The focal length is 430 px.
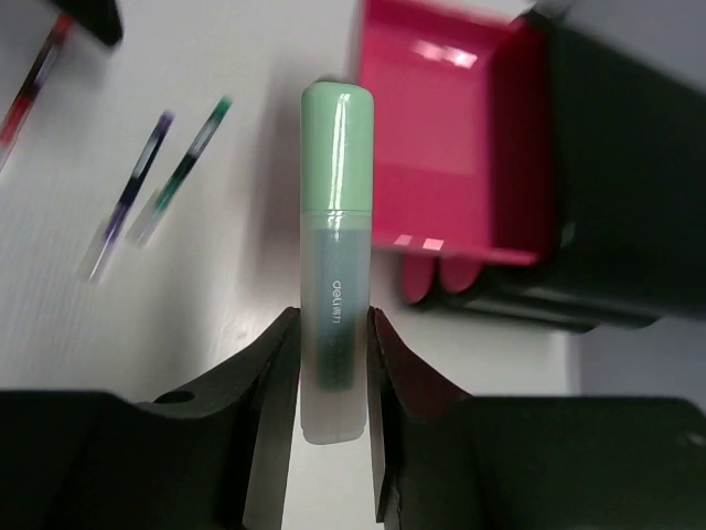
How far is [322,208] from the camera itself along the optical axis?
14.4 cm

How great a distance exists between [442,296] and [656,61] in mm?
396

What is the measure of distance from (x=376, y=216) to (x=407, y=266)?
0.406 ft

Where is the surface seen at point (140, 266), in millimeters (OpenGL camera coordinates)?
(-156, 4, -315)

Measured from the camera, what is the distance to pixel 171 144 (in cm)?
34.2

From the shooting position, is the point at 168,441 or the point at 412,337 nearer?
the point at 168,441

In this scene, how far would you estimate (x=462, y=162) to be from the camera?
29.1 centimetres

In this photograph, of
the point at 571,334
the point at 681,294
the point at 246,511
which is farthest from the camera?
the point at 571,334

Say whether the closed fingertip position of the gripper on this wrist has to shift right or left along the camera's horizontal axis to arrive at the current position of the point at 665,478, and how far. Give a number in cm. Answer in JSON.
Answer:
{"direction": "right", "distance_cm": 2.8}

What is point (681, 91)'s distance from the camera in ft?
1.039

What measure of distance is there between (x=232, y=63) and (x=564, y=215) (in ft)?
0.997

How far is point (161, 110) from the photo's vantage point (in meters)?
0.344

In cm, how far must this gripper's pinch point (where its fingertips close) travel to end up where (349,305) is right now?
0.7

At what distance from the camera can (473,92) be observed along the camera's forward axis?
30.8 cm

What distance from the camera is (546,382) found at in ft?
1.464

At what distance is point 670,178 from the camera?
0.932 feet

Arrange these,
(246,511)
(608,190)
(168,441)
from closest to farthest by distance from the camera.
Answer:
(168,441) → (246,511) → (608,190)

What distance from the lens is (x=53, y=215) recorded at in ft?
0.981

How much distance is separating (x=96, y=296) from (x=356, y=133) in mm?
247

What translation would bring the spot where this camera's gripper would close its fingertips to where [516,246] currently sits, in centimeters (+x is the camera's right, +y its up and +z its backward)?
(10.7, 3.2, -11.7)

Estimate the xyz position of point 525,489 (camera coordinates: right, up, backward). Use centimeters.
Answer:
(1.2, -1.5, -3.0)

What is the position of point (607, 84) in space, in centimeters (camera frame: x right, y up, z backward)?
(16.7, 12.3, -28.1)

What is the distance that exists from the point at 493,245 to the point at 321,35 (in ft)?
0.938

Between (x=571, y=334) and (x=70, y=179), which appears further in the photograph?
(x=571, y=334)

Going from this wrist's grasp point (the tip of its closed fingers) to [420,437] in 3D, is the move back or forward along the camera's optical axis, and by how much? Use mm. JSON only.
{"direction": "back", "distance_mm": 105}

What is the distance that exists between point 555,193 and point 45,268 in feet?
1.091
